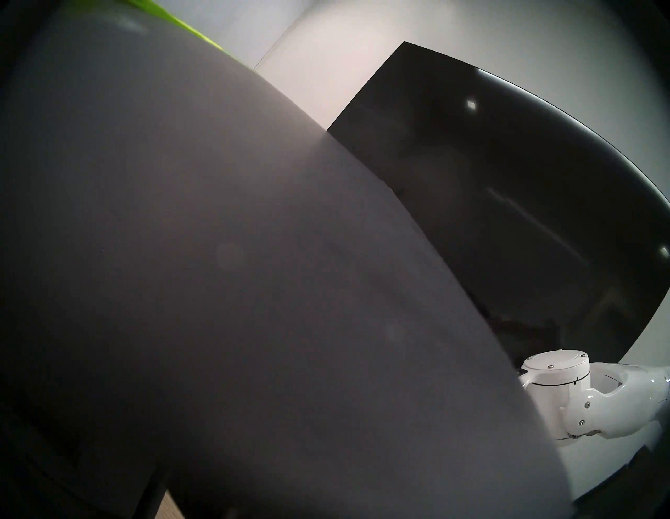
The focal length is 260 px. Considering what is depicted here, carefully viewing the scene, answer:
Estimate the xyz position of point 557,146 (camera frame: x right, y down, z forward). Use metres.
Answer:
(0.829, -0.415, 0.792)

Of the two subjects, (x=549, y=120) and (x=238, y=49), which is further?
(x=238, y=49)

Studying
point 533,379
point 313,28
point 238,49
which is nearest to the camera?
point 533,379

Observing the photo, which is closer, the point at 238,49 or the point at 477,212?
the point at 477,212

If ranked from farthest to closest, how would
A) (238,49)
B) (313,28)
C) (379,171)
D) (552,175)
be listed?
(238,49) → (313,28) → (379,171) → (552,175)

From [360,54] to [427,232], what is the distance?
1.320m

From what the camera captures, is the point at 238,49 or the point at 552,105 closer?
the point at 552,105

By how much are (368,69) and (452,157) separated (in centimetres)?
90.0

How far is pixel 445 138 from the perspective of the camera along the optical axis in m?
1.027

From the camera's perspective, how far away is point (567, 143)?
0.772m

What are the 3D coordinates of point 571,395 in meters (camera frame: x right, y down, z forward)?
(0.243, 0.140, 0.204)

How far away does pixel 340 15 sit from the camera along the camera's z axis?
5.494 feet

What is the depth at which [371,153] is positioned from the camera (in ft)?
3.961

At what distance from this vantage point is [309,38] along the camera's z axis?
1.798 m

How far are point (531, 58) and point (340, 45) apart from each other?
4.024ft

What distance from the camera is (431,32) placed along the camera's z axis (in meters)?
1.255

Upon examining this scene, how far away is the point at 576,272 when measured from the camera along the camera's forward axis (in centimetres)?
71.2

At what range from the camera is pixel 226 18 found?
1.692 m

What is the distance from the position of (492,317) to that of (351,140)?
3.403 ft

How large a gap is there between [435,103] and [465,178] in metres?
0.407

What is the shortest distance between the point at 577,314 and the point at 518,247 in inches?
11.65

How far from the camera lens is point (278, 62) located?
1941 mm

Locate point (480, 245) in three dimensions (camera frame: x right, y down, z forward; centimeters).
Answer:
(54.1, -4.7, 90.2)
